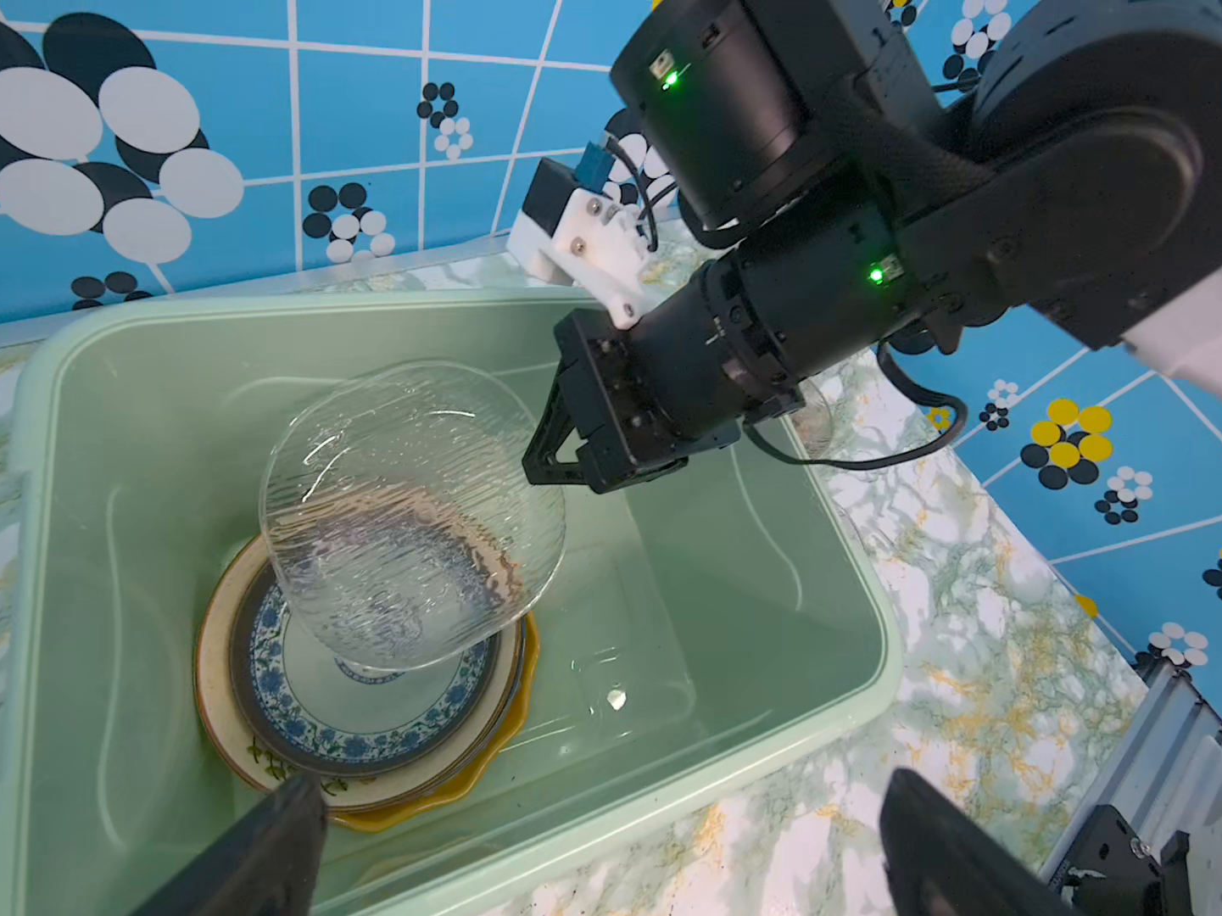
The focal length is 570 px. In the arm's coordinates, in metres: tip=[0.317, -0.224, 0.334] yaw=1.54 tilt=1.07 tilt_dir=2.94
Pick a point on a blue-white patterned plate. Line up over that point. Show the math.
Blue-white patterned plate: at (368, 706)
Where the gripper would land: (474, 841)
Offset right in the image ≈ -0.052 m
Offset up in the image ≈ 0.071 m
Image right, in the arm's axes = (cos(yaw), sin(yaw)) = (cos(1.54), sin(1.54)) = (0.031, 1.000)
Image up, in the arm's axes = (-sin(yaw), cos(yaw)) = (-1.000, 0.031)
Move = offset right × image right + offset up × image up = -0.052 × (0.031, 1.000) + 0.071 × (-1.000, 0.031) = (-0.073, -0.050) m
Goal = tip + move = (0.317, -0.224) + (-0.073, -0.050) = (0.244, -0.274) m
Length of the move = √((-0.073)² + (-0.050)²) = 0.088 m
Already lined up (within 0.02 m)? 0.088 ≥ 0.02, so no
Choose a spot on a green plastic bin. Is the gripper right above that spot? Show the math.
Green plastic bin: at (175, 415)
Where the gripper would land: (474, 841)
Offset right in the image ≈ -0.164 m
Offset up in the image ≈ 0.171 m
Image right, in the arm's axes = (cos(yaw), sin(yaw)) = (cos(1.54), sin(1.54)) = (0.031, 1.000)
Image up, in the arm's axes = (-sin(yaw), cos(yaw)) = (-1.000, 0.031)
Move = offset right × image right + offset up × image up = -0.164 × (0.031, 1.000) + 0.171 × (-1.000, 0.031) = (-0.176, -0.159) m
Goal = tip + move = (0.317, -0.224) + (-0.176, -0.159) = (0.141, -0.383) m
Length of the move = √((-0.176)² + (-0.159)²) = 0.237 m
Lined up (within 0.02 m)? 0.237 ≥ 0.02, so no
